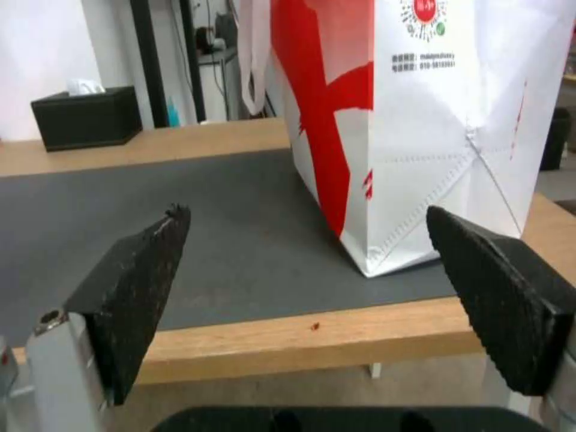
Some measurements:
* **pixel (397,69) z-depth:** 9.9 in.
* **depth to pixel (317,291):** 12.4 in.
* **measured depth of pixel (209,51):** 77.1 in.
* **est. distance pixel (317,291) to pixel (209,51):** 77.1 in.
